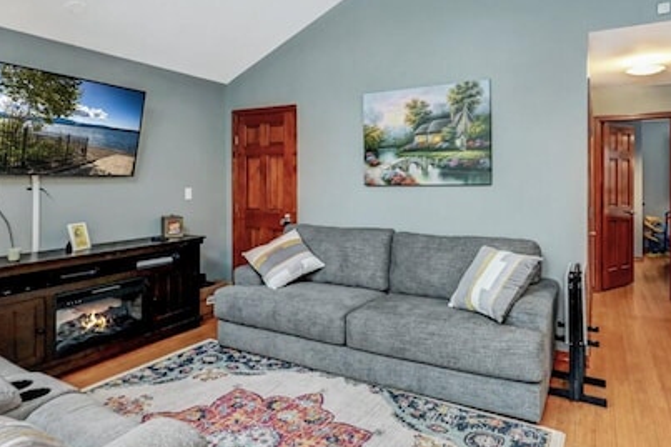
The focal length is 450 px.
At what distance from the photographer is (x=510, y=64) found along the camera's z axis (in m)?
3.19

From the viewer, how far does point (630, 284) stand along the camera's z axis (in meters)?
5.35

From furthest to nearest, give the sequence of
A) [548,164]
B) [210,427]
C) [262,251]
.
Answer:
[262,251]
[548,164]
[210,427]

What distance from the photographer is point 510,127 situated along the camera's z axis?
10.6ft

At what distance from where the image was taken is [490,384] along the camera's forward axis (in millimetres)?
2480

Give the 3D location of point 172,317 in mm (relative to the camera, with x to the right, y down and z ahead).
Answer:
(-1348, 770, 3947)

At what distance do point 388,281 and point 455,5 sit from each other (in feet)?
7.36

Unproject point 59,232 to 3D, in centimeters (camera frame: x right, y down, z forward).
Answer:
(-212, 5, 364)

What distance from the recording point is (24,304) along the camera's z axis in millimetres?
3020

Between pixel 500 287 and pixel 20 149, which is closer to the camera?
pixel 500 287

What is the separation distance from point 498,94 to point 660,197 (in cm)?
659

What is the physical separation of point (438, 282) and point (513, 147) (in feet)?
3.79

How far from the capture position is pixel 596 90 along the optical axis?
15.4 ft

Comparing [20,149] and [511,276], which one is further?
[20,149]

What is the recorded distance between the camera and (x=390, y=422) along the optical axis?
2437mm

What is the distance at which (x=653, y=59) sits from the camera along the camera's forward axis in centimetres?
342

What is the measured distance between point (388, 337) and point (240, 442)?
98 centimetres

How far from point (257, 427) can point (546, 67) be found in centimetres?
297

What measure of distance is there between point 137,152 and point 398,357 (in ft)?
9.43

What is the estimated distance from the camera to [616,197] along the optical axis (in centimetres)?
528

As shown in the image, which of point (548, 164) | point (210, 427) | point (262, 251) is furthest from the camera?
point (262, 251)

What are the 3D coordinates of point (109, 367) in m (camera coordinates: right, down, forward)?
(-1.56, 0.99, 3.35)

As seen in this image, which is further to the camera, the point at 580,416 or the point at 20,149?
the point at 20,149
